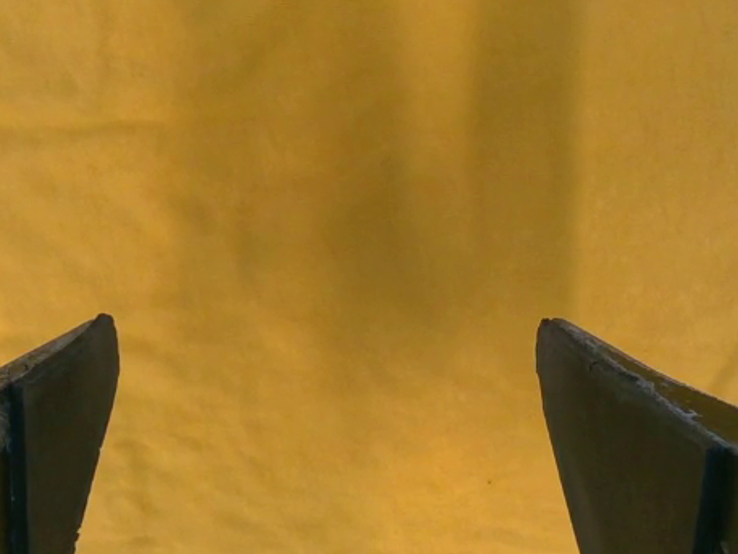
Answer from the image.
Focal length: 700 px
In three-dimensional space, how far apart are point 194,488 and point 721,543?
Approximately 15.3 centimetres
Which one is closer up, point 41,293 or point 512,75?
Point 512,75
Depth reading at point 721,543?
Approximately 8.2 centimetres
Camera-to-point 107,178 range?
Approximately 17.7 centimetres
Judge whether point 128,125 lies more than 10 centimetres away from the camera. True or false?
True
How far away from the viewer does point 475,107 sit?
Approximately 16.4 centimetres
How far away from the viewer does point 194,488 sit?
Approximately 20.2 centimetres
